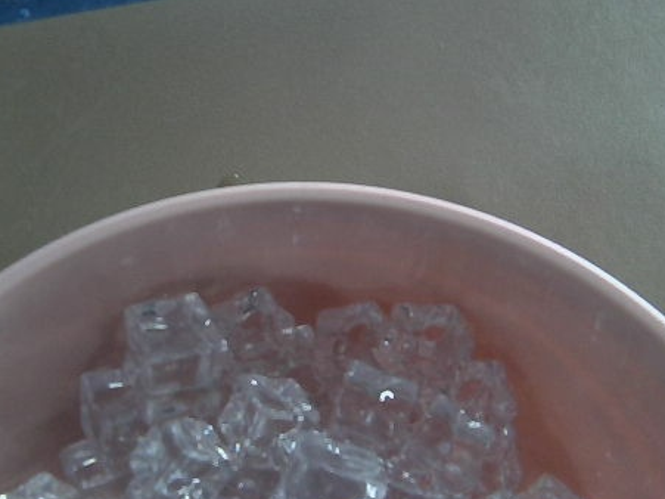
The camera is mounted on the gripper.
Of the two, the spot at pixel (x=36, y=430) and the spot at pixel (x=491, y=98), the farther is the spot at pixel (x=491, y=98).
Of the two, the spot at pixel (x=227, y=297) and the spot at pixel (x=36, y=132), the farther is the spot at pixel (x=36, y=132).
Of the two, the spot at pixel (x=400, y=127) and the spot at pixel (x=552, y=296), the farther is the spot at pixel (x=400, y=127).
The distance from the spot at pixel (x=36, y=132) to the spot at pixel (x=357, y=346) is 13.1 cm.
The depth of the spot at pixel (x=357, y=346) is 18.2 cm.
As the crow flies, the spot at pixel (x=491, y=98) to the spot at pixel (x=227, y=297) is 11.6 cm.
